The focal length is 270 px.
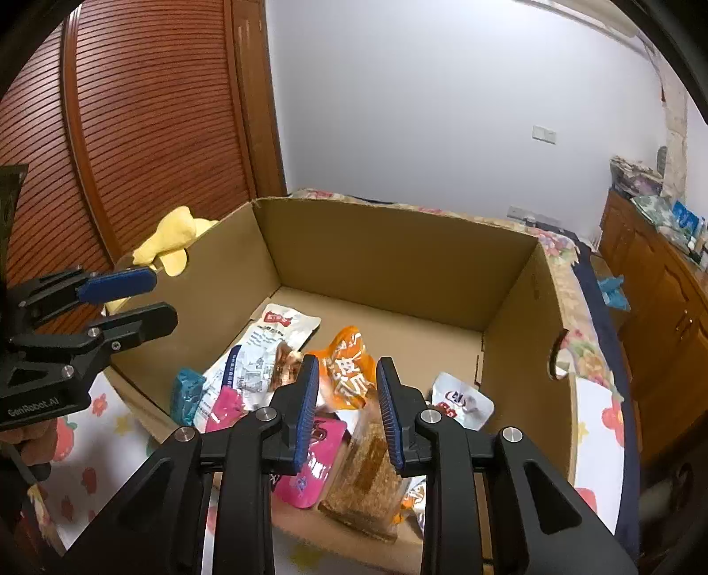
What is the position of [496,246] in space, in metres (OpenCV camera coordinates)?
(0.132, -0.041, 0.213)

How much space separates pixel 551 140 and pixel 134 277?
2037 millimetres

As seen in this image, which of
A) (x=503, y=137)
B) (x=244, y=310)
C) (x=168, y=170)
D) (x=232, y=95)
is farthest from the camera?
(x=503, y=137)

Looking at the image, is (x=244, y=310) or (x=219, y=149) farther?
(x=219, y=149)

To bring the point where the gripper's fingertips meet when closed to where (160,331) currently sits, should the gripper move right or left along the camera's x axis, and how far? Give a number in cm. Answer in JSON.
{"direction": "left", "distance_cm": 10.3}

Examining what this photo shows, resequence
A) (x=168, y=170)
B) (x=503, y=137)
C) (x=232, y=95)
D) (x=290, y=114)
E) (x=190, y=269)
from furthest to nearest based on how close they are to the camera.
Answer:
(x=290, y=114), (x=503, y=137), (x=232, y=95), (x=168, y=170), (x=190, y=269)

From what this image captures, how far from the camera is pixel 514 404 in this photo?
145mm

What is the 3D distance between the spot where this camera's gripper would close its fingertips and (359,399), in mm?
100

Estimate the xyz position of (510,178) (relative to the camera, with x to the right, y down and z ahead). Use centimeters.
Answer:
(110.8, -77.6, 148.6)

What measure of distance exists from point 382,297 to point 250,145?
109.3 centimetres

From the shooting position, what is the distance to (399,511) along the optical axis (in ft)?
0.469

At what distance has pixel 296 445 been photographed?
71mm

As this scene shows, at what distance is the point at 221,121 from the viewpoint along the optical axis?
85.9 cm

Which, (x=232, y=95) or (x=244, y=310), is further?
(x=232, y=95)

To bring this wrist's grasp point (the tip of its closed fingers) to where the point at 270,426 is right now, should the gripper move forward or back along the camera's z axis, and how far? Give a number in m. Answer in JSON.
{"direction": "back", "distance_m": 0.055}

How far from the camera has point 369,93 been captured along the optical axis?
1488 millimetres

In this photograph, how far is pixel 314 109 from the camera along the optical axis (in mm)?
1695

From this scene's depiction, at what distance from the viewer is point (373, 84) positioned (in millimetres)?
1429

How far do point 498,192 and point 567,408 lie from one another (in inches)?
76.01

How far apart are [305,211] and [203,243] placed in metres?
0.112

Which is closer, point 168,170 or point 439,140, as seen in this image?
point 168,170

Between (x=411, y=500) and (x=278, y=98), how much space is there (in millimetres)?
2386

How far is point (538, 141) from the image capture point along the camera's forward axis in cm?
122.4

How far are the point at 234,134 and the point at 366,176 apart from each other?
1.184m

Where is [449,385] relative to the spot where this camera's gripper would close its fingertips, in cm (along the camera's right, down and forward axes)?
(8.5, 4.0, 7.8)

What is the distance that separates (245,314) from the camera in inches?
12.25

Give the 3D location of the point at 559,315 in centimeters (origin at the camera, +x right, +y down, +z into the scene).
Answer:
(12.7, 1.3, 12.5)
